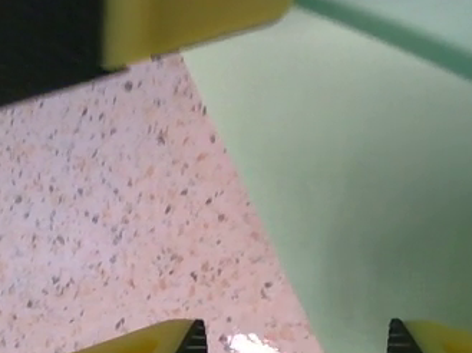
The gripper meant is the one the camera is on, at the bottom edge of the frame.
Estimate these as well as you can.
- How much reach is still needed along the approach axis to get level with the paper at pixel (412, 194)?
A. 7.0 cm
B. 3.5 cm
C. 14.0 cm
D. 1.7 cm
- B.
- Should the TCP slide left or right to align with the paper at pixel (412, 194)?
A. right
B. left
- A.
